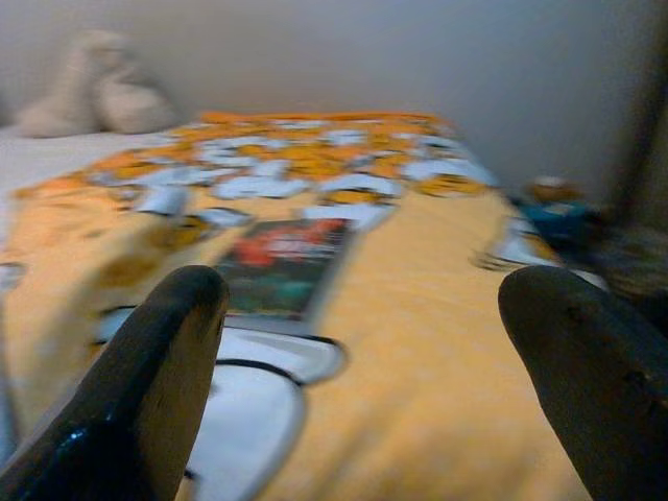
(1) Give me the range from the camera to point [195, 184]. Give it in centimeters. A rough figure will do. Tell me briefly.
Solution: Around 77 centimeters.
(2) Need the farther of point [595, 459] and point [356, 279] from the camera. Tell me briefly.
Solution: The farther one is point [356, 279].
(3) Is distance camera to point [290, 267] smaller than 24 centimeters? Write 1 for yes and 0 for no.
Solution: 0
